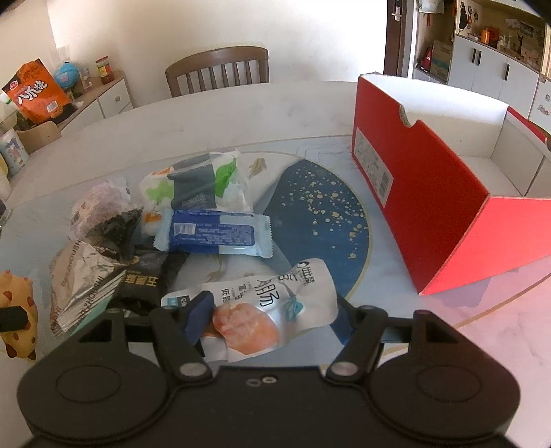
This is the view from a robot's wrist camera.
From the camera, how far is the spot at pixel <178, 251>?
The camera is 0.203 metres from the spot at pixel <178, 251>.

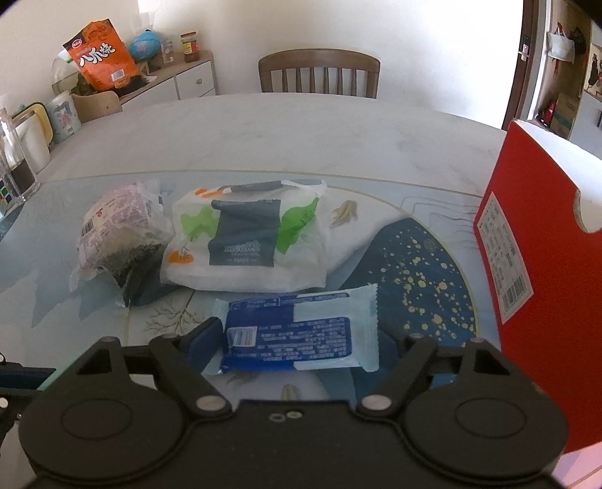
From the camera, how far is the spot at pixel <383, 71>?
The camera is 0.896 metres from the spot at pixel <383, 71>.

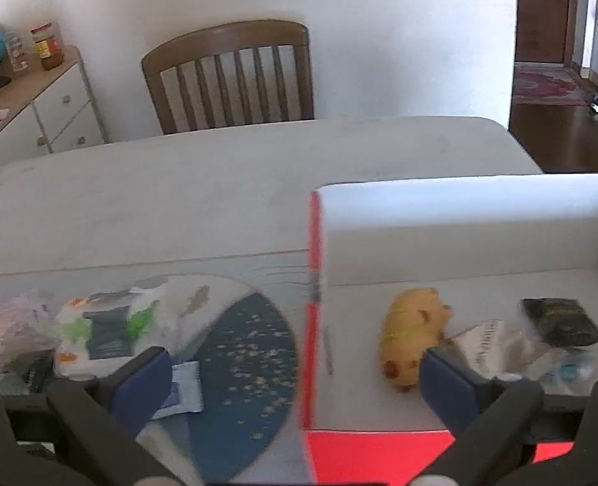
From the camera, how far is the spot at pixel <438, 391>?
The camera is 0.119 metres from the spot at pixel <438, 391>.

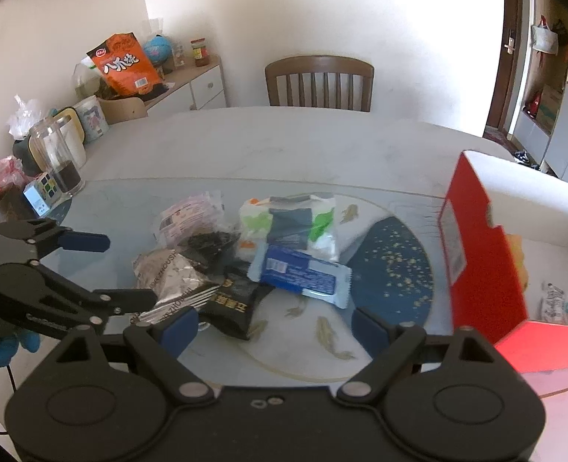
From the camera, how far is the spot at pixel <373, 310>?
The camera is 0.250 metres from the spot at pixel <373, 310>.

